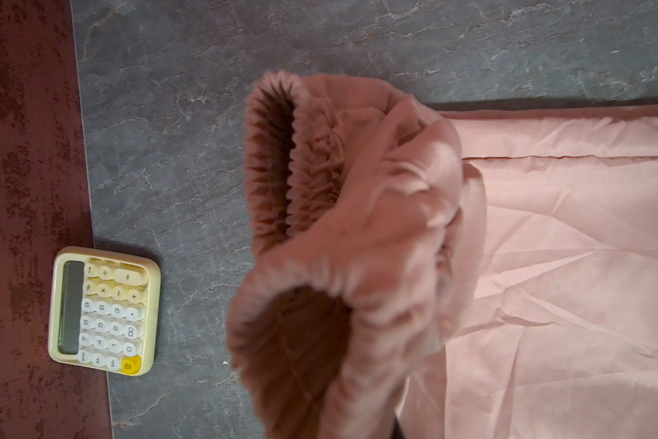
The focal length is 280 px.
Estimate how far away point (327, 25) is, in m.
0.30
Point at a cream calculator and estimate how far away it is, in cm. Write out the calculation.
Location: (105, 285)
Opposite edges: (98, 368), (109, 252)
Apparent size = sqrt((109 - 98)**2 + (368 - 252)**2) = 117 px
True size ~ 12.5 cm
Distance = focal length * true size / apparent size = 280 * 12.5 / 117 = 29.9 cm
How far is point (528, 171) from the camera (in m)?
0.27
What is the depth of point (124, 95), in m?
0.33
